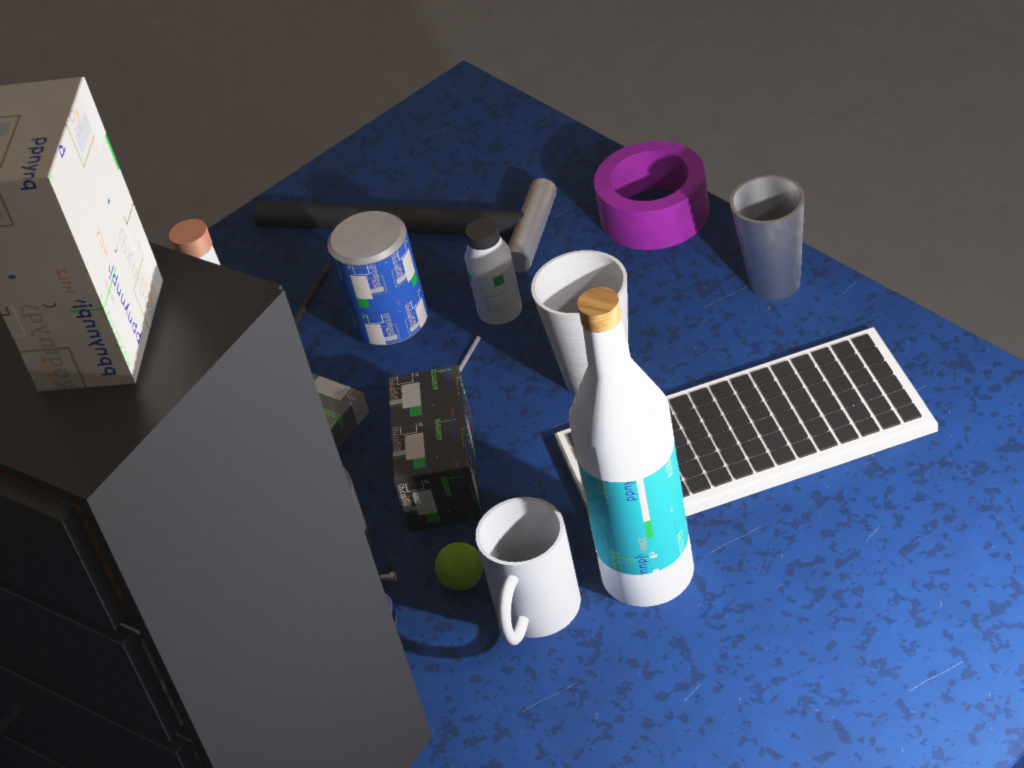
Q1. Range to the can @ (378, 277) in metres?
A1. Maybe 1.80 m.

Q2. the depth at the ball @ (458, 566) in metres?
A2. Around 1.61 m.

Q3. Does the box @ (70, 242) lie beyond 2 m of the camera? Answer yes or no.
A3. No

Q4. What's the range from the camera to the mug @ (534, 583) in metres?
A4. Close to 1.54 m.

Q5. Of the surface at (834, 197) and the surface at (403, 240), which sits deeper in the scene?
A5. The surface at (834, 197), it's more distant.

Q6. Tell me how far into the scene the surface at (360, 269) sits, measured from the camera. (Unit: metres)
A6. Somewhere near 1.79 m.

